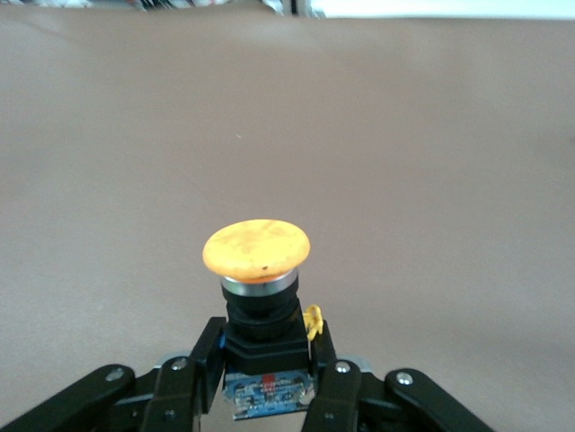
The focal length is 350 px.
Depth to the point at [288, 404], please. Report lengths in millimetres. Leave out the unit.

141

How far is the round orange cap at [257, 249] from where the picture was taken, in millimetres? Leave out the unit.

118

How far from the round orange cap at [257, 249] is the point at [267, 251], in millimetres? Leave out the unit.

4

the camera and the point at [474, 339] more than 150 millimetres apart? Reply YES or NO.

YES

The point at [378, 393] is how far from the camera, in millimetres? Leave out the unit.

110

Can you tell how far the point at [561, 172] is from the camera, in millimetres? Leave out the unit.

339

